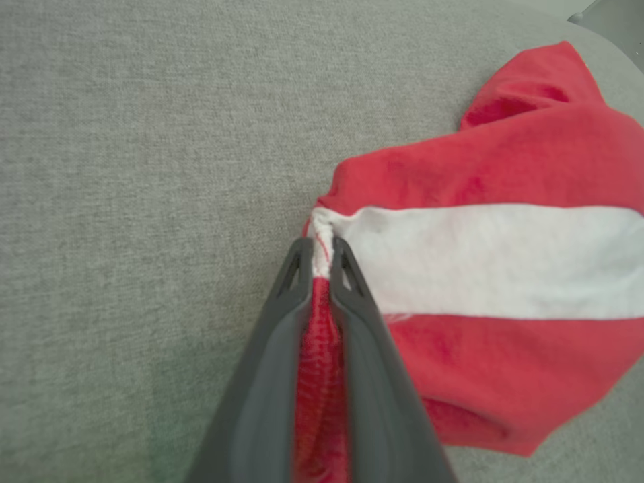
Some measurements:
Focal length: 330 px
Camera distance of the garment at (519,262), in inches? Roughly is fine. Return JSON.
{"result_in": 5}
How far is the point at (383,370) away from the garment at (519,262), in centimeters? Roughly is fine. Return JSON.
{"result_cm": 8}
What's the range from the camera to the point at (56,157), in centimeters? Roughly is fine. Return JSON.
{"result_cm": 10}
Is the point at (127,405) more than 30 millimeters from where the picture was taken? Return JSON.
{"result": true}
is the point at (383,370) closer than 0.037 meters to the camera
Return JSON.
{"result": false}
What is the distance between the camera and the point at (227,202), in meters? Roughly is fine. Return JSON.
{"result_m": 0.12}
